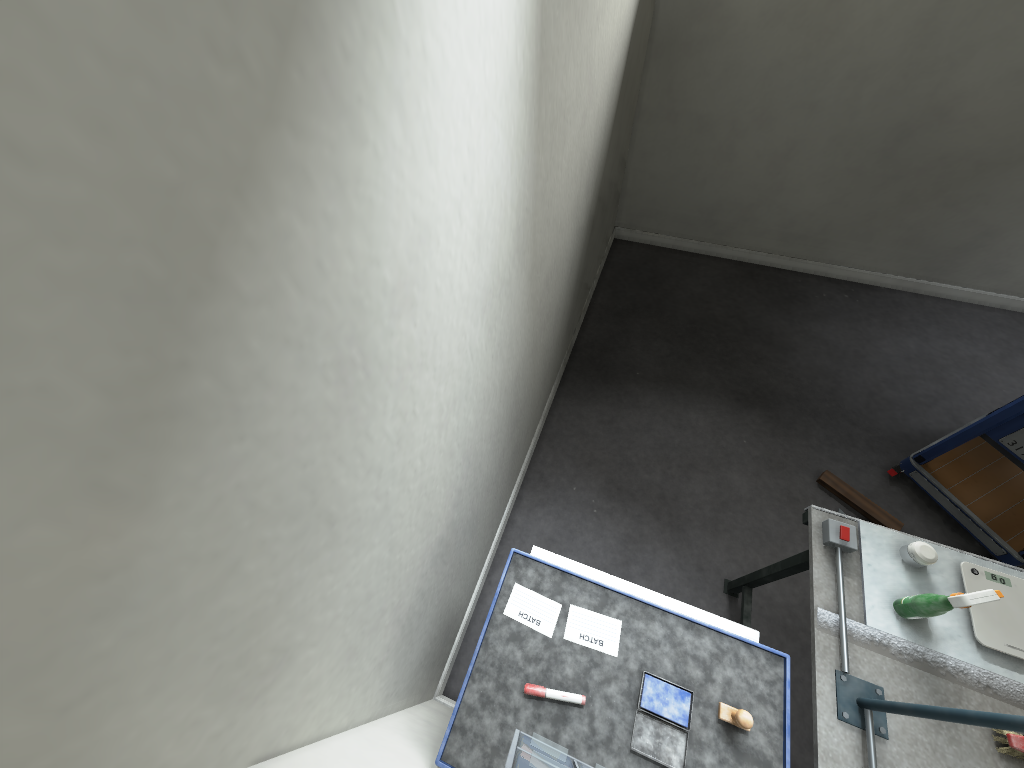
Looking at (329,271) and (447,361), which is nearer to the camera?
(329,271)

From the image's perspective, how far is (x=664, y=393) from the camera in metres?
2.465

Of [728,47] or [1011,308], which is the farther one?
[1011,308]

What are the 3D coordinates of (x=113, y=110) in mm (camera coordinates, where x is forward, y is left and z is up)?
(256, 251, 172)

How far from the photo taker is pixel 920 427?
2.259 metres

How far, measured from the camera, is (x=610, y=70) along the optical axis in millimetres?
1575

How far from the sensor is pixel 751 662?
3.042ft

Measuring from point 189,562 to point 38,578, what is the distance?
11.9cm

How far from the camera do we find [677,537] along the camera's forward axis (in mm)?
1995

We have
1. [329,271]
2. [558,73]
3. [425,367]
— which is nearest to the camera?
[329,271]

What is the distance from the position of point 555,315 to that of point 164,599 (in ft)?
5.469

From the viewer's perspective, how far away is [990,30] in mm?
1833

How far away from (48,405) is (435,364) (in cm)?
56.0

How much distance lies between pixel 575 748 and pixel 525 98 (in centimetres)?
138.7

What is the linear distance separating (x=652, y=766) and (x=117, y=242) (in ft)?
3.902

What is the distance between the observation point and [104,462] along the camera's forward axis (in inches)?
11.95

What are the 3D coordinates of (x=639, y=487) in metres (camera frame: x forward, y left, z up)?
(2.145, -0.675, -0.548)

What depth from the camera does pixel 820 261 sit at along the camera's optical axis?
9.522 feet

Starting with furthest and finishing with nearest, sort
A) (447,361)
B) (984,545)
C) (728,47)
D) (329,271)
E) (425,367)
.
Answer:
(728,47) > (984,545) > (447,361) > (425,367) > (329,271)

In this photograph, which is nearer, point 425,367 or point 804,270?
point 425,367

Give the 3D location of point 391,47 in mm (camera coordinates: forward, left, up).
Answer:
(463, 138, 385)

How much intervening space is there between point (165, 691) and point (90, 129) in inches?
19.77

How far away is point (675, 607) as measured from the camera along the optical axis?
1.024m
